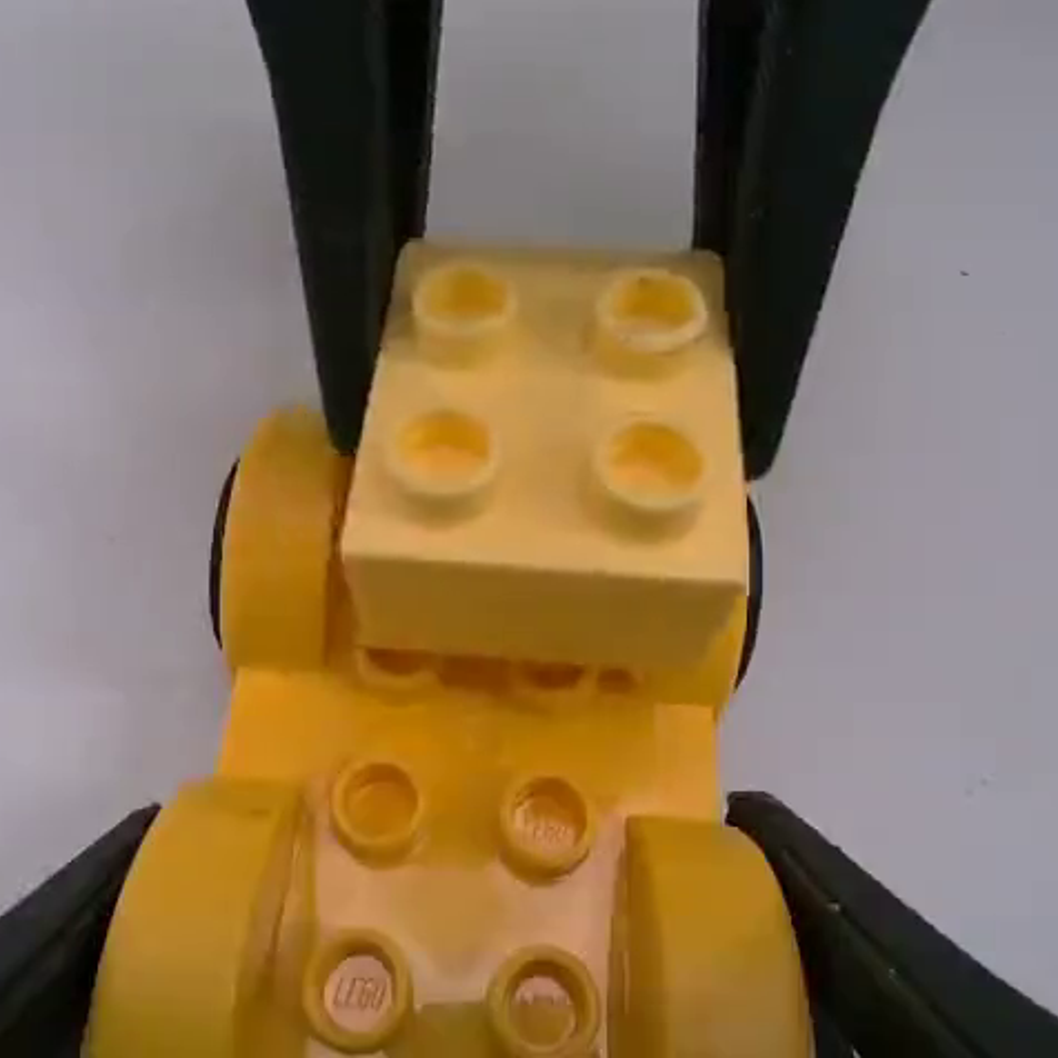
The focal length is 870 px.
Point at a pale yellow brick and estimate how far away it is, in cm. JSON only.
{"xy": [550, 401], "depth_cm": 7.7}
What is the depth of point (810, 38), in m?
0.07
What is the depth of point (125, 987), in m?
0.06
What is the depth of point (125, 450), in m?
0.14
